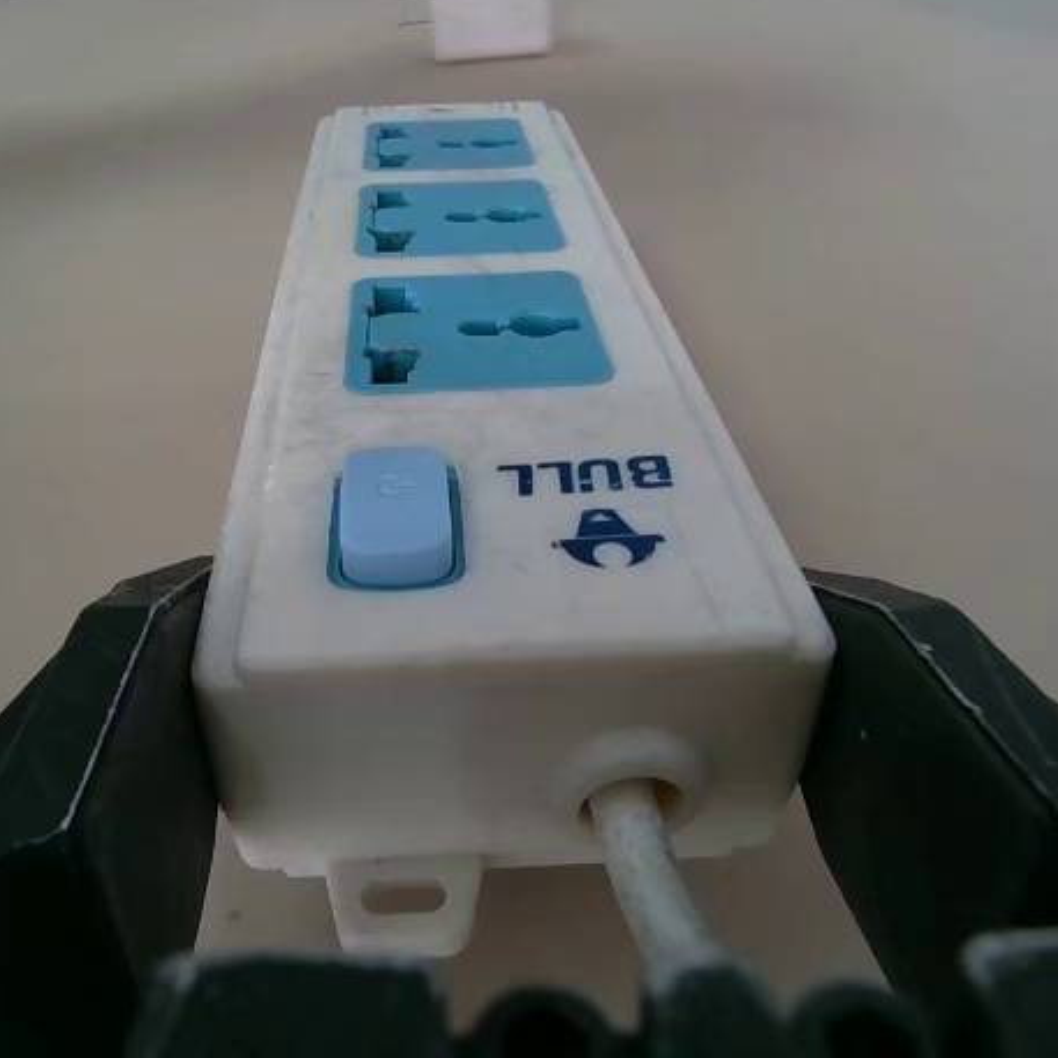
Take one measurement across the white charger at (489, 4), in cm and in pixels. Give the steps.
Physical size: about 4.5 cm
Edges: (429, 4), (549, 4)
Apparent size = 549 - 429 = 120 px
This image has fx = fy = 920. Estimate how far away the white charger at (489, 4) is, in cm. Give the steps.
Depth = focal length * physical size / apparent size = 920 * 4.5 / 120 = 34.5 cm
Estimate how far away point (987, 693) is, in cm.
6.6
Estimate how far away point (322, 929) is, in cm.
11.1
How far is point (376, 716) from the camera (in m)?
0.078
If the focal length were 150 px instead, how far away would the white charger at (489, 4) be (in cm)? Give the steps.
Depth = focal length * physical size / apparent size = 150 * 4.5 / 120 = 5.6 cm
